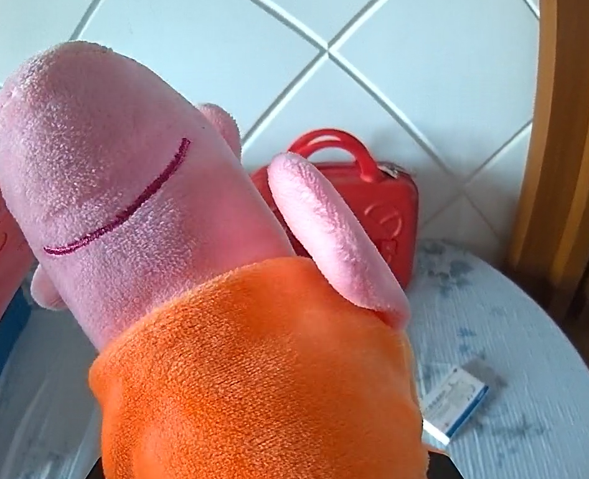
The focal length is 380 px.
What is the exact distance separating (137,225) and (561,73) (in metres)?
0.818

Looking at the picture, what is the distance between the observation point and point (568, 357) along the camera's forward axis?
0.546m

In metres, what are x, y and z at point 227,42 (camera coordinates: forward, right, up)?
(0.652, -0.118, 0.380)

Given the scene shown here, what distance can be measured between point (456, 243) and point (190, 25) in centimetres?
77.1

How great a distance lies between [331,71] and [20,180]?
0.704m

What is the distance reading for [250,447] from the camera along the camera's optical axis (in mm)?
64

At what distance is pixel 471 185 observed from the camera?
0.827 metres

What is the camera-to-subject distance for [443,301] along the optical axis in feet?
2.294

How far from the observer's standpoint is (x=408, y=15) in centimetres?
63.3

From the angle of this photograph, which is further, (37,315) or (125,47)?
(37,315)

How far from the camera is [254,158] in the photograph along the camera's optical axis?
779 mm

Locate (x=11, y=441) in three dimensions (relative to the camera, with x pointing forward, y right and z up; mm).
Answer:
(458, -493, -322)

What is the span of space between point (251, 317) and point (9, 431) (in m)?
0.704

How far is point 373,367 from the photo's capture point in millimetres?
81

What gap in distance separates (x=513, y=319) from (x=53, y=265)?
751 millimetres

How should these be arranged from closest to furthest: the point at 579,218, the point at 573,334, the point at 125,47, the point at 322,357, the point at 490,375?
1. the point at 322,357
2. the point at 490,375
3. the point at 125,47
4. the point at 579,218
5. the point at 573,334

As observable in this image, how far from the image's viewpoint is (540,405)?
1.558ft

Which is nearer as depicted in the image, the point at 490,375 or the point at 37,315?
the point at 490,375

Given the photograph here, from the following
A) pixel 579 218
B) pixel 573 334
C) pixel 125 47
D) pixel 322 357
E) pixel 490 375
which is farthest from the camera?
pixel 573 334

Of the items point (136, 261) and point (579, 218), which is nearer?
point (136, 261)

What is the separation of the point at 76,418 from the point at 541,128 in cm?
103.1

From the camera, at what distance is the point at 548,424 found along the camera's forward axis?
0.442 meters

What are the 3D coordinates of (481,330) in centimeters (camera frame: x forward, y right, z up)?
(62.7, 34.4, -15.1)
